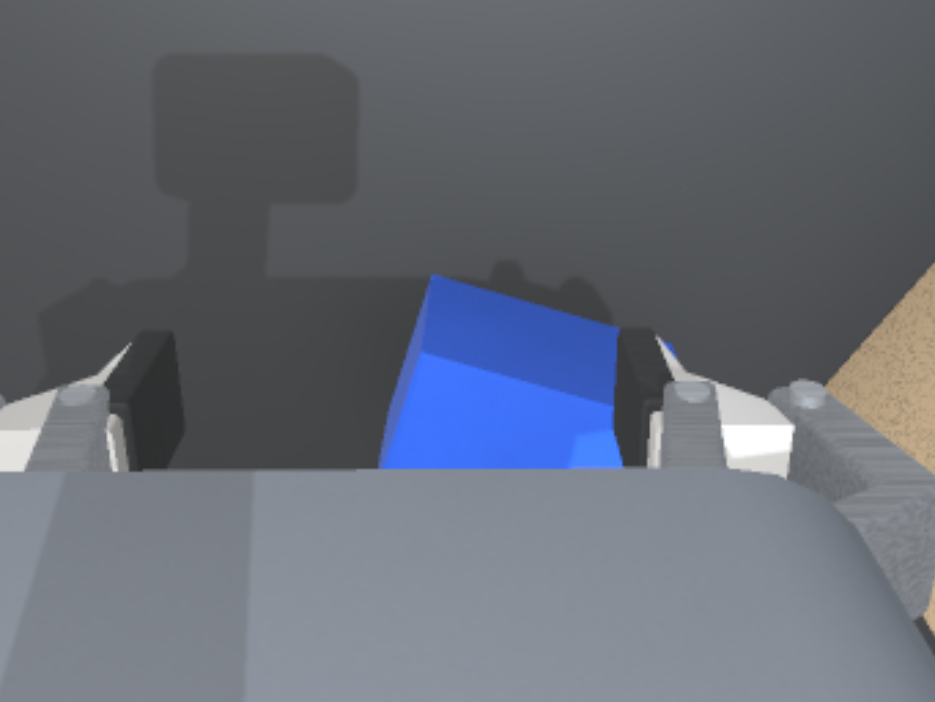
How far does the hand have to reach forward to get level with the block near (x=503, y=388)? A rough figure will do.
The block near (x=503, y=388): 6 cm.
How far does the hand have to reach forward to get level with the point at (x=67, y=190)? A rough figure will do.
The point at (x=67, y=190): 11 cm.
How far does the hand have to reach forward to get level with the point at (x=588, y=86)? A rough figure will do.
The point at (x=588, y=86): 11 cm.
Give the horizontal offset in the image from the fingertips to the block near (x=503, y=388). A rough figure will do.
It comes to 2 cm right.
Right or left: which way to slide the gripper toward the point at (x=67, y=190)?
The answer is left.
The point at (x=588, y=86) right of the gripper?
Yes
